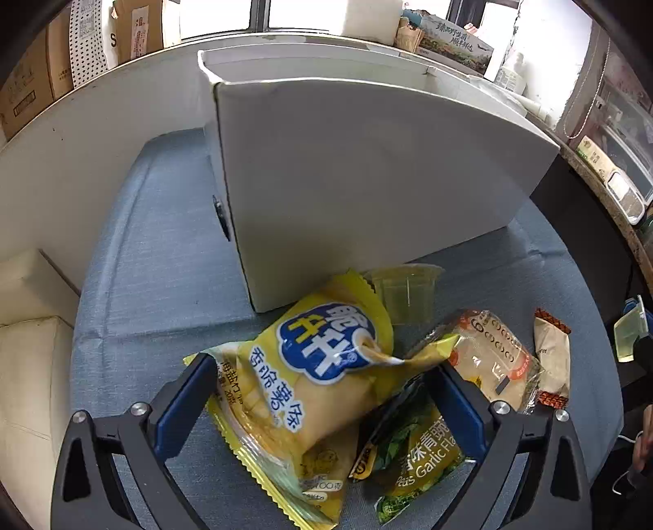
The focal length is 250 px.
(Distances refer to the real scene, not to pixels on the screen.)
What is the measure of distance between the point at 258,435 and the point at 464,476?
0.123 m

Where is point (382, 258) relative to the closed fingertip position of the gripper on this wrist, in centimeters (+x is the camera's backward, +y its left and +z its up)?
(-1.7, -3.7, 4.9)

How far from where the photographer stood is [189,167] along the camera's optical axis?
214 millimetres

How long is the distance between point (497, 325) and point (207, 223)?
0.221 m

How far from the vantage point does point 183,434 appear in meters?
0.068

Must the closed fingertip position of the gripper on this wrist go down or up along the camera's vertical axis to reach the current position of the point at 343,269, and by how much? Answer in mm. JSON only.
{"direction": "up", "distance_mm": 42}

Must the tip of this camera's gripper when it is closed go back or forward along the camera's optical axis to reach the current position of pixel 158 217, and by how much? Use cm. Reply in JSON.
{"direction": "forward", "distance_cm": 4.2}

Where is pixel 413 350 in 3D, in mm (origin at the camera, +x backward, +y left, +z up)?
(-139, -54, -41)

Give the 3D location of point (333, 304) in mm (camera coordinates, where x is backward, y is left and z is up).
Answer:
(-99, -5, -9)

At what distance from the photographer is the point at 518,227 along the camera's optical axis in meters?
0.233

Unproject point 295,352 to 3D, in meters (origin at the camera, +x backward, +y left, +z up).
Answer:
(-0.079, 0.009, -0.023)

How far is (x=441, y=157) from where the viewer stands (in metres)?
0.089

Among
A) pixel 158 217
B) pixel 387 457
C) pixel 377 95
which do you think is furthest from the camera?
pixel 158 217

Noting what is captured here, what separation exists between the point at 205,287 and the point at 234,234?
77 mm

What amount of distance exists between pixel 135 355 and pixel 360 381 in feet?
0.432

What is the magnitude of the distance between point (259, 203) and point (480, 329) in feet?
0.472

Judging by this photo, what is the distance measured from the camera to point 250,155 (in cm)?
5.9

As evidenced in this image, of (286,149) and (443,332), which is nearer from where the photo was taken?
(286,149)

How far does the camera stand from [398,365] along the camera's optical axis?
68 millimetres

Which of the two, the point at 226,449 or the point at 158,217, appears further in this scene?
the point at 158,217

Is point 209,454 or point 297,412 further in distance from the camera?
point 209,454

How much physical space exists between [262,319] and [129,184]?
8.75 inches

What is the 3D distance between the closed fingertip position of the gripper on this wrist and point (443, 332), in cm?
7.7

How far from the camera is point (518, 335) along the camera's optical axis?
154 mm

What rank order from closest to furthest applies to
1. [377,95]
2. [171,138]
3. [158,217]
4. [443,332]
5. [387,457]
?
[377,95] < [387,457] < [443,332] < [158,217] < [171,138]

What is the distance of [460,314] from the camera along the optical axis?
15.4cm

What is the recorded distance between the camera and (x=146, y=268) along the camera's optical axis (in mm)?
146
